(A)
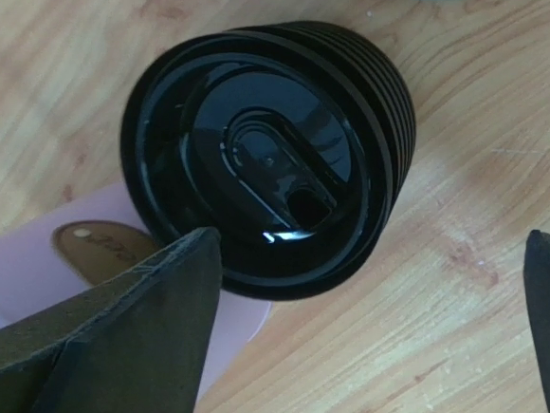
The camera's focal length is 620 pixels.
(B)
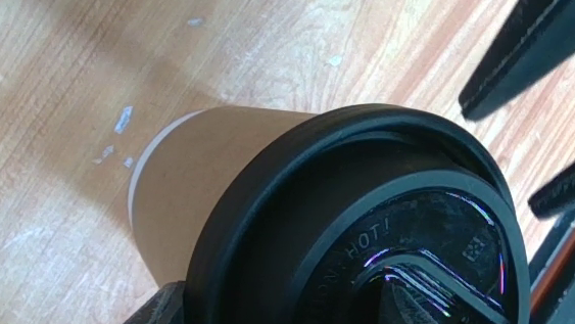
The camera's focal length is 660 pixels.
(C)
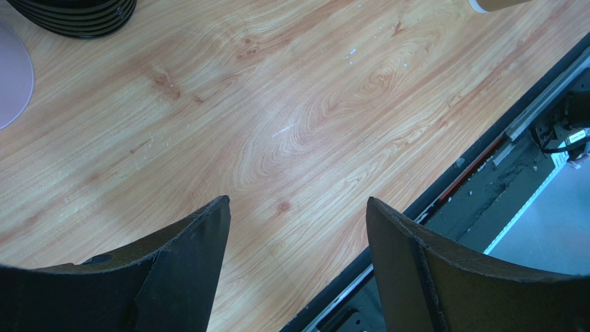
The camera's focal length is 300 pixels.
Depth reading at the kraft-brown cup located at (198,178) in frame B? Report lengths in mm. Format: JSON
{"answer_mm": 167}
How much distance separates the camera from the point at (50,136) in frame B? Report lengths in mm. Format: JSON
{"answer_mm": 198}
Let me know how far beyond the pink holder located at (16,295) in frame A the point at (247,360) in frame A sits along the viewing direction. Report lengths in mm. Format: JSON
{"answer_mm": 136}
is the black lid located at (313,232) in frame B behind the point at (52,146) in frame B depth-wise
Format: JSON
{"answer": false}
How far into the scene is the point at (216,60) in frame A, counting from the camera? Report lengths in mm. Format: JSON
{"answer_mm": 187}
